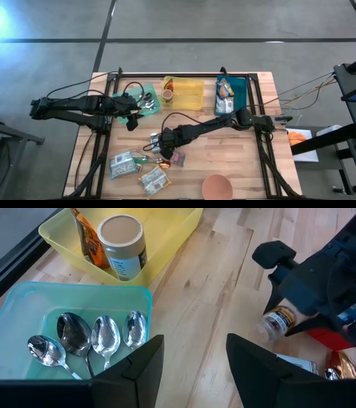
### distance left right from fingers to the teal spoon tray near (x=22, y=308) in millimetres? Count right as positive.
-233

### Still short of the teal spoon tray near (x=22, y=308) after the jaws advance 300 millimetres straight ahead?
nope

